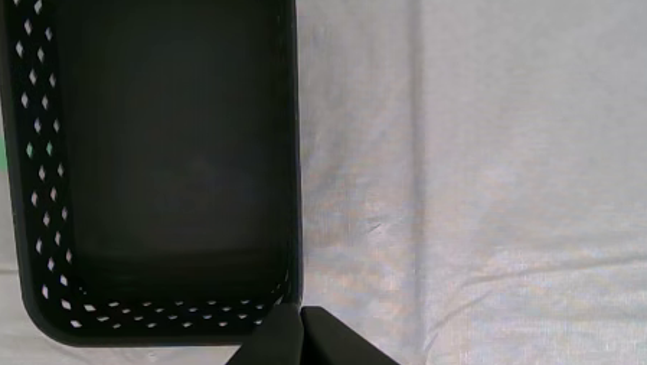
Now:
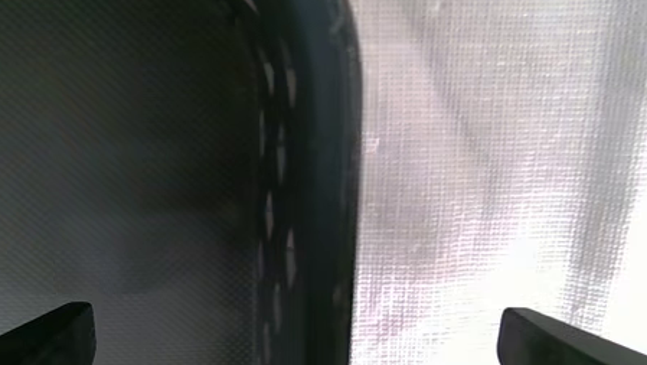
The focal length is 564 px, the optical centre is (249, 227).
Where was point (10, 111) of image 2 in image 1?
[188, 23]
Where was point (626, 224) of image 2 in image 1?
[428, 56]
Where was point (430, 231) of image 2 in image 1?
[348, 63]
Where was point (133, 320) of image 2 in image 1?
[231, 106]
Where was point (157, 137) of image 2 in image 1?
[241, 30]
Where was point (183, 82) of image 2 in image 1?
[250, 9]
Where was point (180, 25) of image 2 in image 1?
out of view
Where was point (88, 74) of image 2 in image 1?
[216, 8]
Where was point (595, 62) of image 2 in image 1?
out of view
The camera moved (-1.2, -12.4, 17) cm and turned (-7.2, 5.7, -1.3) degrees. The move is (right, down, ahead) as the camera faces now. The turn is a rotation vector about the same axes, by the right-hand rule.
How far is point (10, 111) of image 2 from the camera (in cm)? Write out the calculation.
Match in image 1: (188, 23)
Lens distortion: small
Without the rotation = (188, 23) rotated by (7.2, -5.7, 1.3) degrees = (131, -68)
Parallax in y = -68 - 111 = -179 px
Pixels from centre = -68 - 227 = -295 px
Depth = (focal length · move down - pixels from centre · move ahead) / parallax = (564 · (-12.4) - (-295) · 17) / (-179) = (-6993.6 - (-5015)) / (-179) = -1978.6 / (-179) = 11.1 cm
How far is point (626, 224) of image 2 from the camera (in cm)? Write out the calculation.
Match in image 1: (428, 56)
Lens distortion: small
Without the rotation = (428, 56) rotated by (7.2, -5.7, 1.3) degrees = (379, -15)
Parallax in x = 379 - 626 = -247 px
Pixels from centre = 379 - 249 = 130 px
Depth = (focal length · move right - pixels from centre · move ahead) / parallax = (564 · (-1.2) - 130 · 17) / (-247) = (-676.8 - 2210) / (-247) = -2886.8 / (-247) = 11.7 cm
